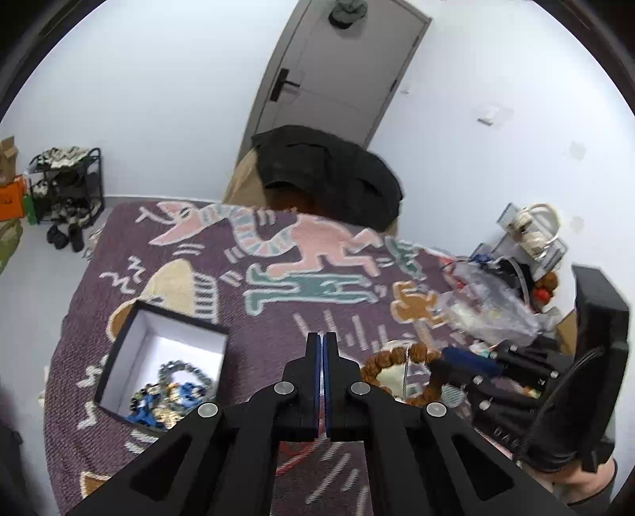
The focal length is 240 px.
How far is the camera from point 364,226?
26.39 inches

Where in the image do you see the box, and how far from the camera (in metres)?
(119, 357), 0.157 metres

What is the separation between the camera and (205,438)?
0.178 ft

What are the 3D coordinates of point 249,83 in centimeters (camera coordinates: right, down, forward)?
(-42.5, -116.1, 109.4)

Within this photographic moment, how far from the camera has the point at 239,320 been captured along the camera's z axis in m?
0.295

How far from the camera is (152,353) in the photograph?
0.695 feet

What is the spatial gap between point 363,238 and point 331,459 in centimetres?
43.0

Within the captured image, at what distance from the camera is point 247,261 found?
377 millimetres

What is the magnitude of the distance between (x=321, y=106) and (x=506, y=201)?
4.120 ft

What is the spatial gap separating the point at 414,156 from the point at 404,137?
18.0 cm

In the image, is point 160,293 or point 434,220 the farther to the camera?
point 434,220

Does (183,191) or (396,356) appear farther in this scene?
(183,191)

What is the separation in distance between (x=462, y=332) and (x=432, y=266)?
207 mm

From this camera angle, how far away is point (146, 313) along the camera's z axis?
0.664 feet

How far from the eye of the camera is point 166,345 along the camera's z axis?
0.227 meters

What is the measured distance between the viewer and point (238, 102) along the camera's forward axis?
3.819 ft

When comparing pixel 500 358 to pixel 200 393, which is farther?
pixel 200 393

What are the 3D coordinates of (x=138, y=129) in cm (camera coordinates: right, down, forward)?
(-114.4, -92.7, 100.7)
